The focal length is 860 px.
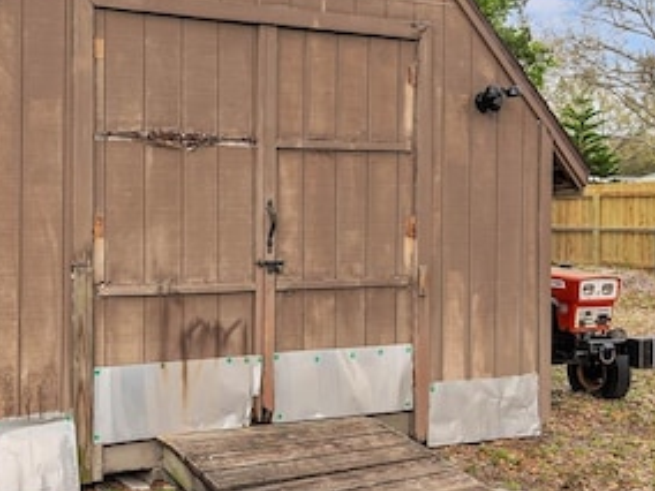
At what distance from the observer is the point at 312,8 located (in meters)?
5.10

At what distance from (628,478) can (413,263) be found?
5.58 ft

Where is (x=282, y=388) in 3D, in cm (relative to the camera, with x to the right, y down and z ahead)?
(-28, 84, 517)

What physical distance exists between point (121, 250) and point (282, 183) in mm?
1068

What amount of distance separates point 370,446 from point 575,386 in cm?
340

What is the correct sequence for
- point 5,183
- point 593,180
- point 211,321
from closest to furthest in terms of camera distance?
point 5,183 < point 211,321 < point 593,180

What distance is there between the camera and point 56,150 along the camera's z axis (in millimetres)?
4269

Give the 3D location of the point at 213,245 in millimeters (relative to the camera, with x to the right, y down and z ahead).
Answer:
(-646, 1, 4851)

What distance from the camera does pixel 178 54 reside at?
4.67m

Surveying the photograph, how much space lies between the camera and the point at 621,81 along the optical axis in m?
36.1

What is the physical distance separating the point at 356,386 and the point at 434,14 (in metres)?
2.39

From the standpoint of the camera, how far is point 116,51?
445 cm

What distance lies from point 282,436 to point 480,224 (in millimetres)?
1947

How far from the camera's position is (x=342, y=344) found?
5.37 metres

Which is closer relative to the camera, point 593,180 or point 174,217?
point 174,217

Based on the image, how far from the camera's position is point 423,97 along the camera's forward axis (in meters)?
5.56

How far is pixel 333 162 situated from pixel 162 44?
1.27 m

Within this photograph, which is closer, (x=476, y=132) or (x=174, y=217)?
(x=174, y=217)

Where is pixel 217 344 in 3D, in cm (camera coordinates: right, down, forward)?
(-63, 56, 491)

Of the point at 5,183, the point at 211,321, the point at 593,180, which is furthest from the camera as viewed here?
the point at 593,180

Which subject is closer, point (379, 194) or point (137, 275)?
point (137, 275)

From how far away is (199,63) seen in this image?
4.74m

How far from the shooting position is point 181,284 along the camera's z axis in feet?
15.5
